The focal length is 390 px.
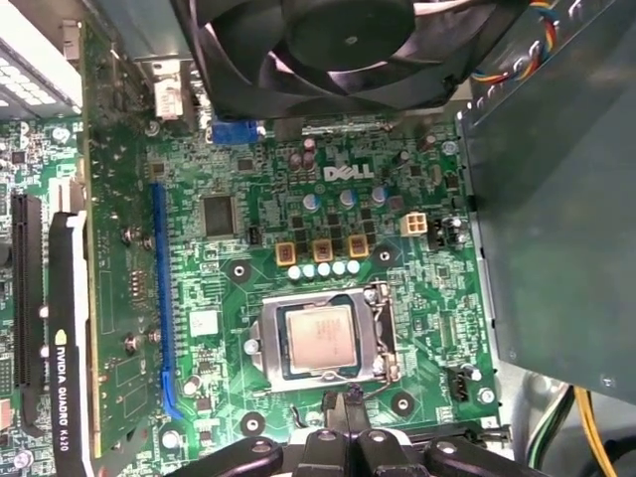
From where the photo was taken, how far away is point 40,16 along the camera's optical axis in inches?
5.32

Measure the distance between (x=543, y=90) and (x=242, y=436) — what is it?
20.4 cm

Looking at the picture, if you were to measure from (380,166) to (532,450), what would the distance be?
16.3cm

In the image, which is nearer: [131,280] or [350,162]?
[131,280]

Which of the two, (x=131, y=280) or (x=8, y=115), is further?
(x=8, y=115)

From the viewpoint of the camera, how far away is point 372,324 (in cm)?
19.8

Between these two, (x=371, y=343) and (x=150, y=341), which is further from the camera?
(x=371, y=343)

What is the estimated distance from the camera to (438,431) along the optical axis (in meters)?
0.194

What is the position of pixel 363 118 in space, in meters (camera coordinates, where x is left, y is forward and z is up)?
(-0.025, 0.215, 0.068)

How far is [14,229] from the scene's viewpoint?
0.185 m

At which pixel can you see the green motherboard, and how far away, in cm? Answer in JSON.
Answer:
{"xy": [257, 190], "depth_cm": 20.5}

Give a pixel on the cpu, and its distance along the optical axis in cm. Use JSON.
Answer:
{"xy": [320, 338], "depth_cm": 19.2}

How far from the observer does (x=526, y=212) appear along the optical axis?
0.585 ft

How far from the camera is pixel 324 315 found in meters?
0.193

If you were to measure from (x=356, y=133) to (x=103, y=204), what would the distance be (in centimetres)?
13.1

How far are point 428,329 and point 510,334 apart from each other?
41 millimetres

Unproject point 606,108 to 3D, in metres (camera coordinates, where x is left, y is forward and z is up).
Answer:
(-0.096, 0.129, 0.045)

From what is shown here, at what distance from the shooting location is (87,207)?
0.127 metres

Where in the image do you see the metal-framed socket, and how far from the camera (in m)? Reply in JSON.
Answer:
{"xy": [378, 342], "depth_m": 0.197}

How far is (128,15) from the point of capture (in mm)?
141
